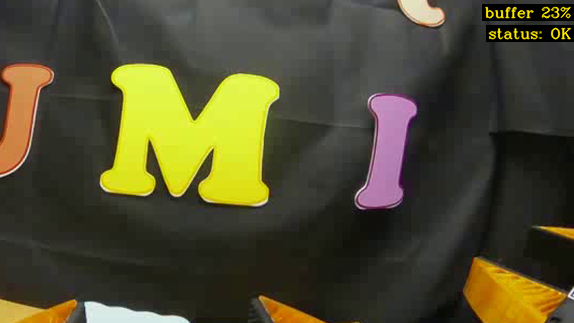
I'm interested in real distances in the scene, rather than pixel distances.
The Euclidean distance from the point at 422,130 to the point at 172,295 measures 731 mm.
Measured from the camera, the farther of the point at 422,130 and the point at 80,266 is the point at 422,130.
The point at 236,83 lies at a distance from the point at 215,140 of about 139 mm.
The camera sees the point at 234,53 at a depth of 677 mm.
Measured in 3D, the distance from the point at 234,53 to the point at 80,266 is 601 mm.
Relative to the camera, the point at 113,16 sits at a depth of 594 mm.
